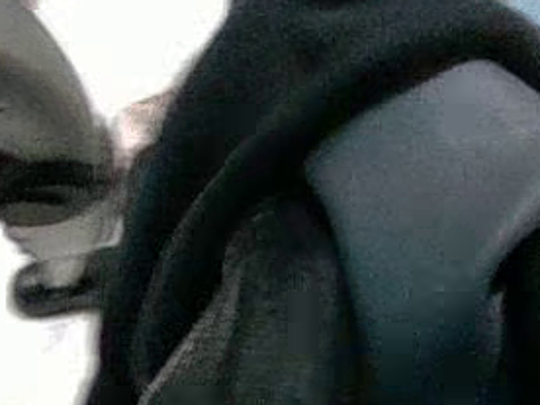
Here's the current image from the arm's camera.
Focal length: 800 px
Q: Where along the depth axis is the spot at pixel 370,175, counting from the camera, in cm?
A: That's 7.7 cm.
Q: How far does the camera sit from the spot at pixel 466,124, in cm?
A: Approximately 7.7 cm.
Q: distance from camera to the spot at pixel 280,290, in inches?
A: Looks like 2.7 in.
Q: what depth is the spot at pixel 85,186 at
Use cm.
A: Maybe 58.9 cm.
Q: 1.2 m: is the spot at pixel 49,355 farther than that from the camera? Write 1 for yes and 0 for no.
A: 0
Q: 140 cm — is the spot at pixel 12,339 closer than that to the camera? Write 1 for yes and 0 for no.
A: 1
